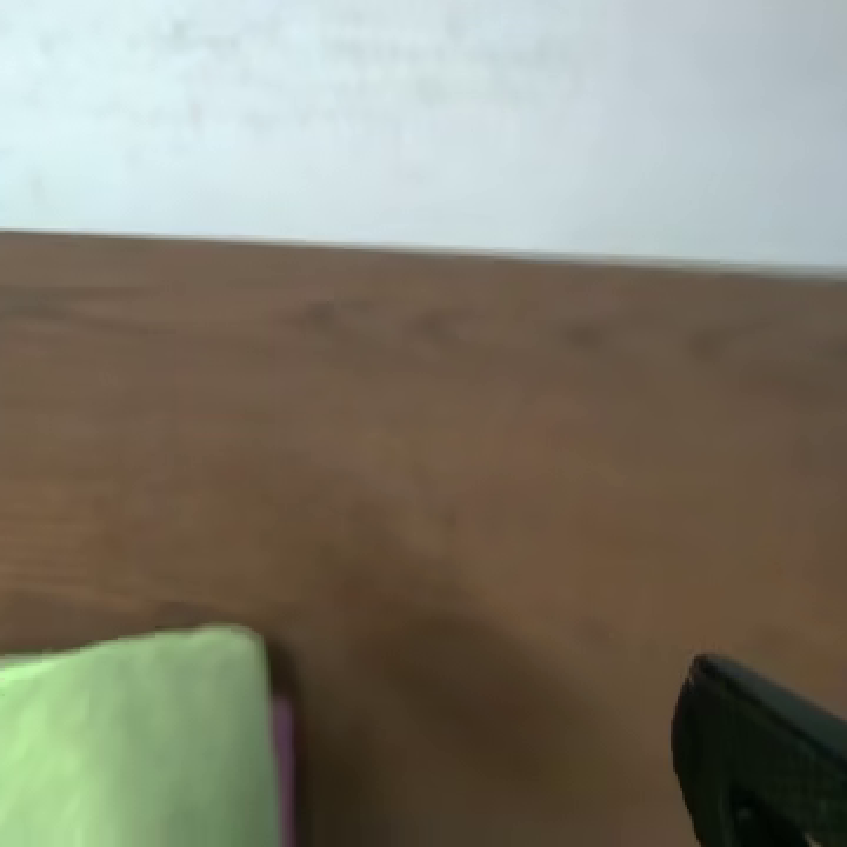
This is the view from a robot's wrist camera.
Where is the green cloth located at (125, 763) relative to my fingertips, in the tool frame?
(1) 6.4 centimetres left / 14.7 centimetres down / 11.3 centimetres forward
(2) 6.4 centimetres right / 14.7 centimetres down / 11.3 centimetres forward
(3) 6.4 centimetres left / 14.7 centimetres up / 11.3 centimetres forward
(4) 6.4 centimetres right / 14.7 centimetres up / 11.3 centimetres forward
(1)

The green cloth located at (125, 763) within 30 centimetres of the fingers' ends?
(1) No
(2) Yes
(2)

